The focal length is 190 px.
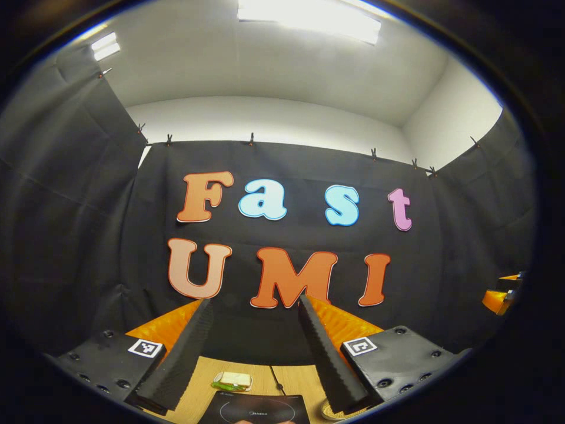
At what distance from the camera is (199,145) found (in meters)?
0.941

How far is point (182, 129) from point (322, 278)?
1848mm

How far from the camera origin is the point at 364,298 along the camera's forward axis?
705 millimetres

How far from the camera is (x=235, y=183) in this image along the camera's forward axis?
84.4 centimetres

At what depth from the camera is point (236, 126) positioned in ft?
5.177

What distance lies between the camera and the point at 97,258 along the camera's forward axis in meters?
0.469

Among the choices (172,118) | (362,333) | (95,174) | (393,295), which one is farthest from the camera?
(172,118)

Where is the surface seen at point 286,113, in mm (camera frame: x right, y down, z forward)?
(86, -1173, 1737)

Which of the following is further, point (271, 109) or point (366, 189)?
point (271, 109)

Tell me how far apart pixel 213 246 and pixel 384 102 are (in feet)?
8.093

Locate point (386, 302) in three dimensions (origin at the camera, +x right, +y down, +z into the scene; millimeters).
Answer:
(522, 478, 700)

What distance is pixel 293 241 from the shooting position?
75.9cm

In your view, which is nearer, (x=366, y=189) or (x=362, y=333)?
(x=362, y=333)

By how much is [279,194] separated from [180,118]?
64.17 inches

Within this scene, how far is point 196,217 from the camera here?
0.768m

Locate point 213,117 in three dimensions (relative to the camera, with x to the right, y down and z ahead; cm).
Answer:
(-65.4, -110.7, 160.2)

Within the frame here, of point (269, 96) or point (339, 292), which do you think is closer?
point (339, 292)

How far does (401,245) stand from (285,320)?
66.2 centimetres

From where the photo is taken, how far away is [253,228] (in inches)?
30.30

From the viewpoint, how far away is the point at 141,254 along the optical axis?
671mm

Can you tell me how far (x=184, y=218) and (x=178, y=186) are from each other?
199mm

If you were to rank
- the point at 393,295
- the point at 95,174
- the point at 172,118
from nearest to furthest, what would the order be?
the point at 95,174
the point at 393,295
the point at 172,118

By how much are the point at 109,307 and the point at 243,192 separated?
895mm
